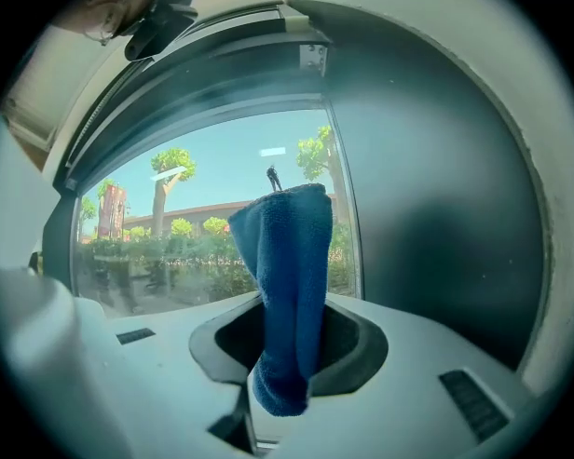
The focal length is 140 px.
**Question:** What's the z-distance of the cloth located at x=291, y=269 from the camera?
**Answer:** 7.7cm

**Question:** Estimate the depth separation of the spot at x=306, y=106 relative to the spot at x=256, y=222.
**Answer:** 9.3cm

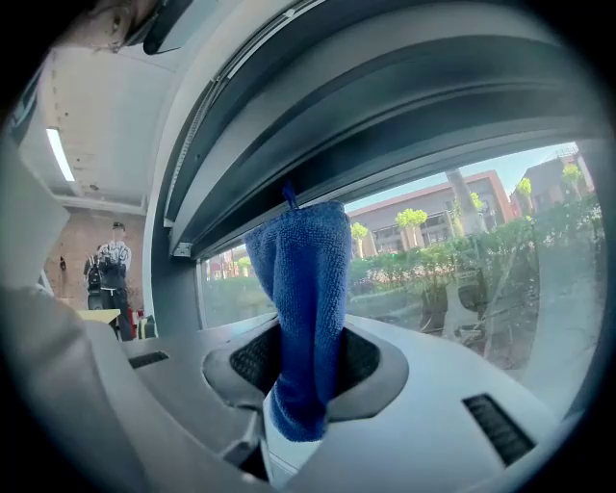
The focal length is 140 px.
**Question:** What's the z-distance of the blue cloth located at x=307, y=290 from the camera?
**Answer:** 7.6cm

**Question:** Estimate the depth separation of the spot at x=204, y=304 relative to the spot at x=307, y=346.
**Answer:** 24.9cm

